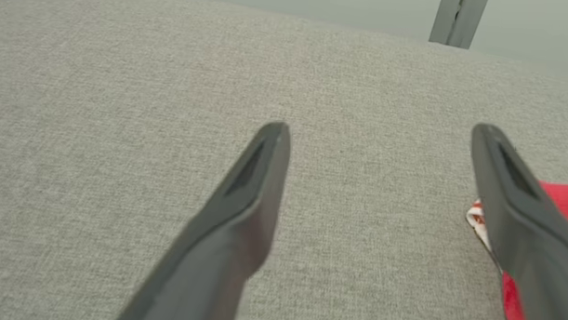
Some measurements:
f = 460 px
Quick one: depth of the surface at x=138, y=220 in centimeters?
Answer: 22.9
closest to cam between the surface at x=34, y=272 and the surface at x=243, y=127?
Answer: surface at x=34, y=272
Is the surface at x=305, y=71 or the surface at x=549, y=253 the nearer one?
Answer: surface at x=549, y=253
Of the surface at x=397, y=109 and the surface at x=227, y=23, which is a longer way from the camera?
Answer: surface at x=227, y=23
